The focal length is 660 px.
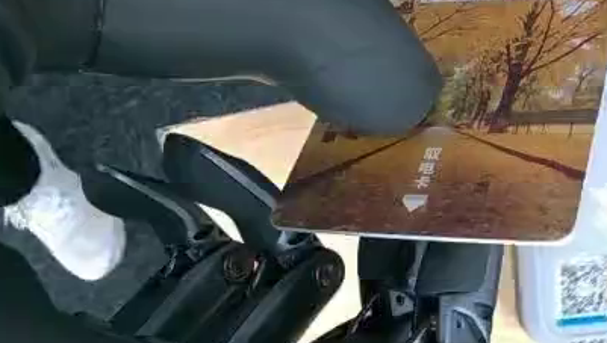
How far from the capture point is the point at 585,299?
0.225 m

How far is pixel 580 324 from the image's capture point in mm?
226

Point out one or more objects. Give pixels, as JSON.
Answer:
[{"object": "hotel card", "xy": [483, 118]}]

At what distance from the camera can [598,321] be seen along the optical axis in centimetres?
22.4

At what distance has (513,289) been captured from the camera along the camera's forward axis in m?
0.255
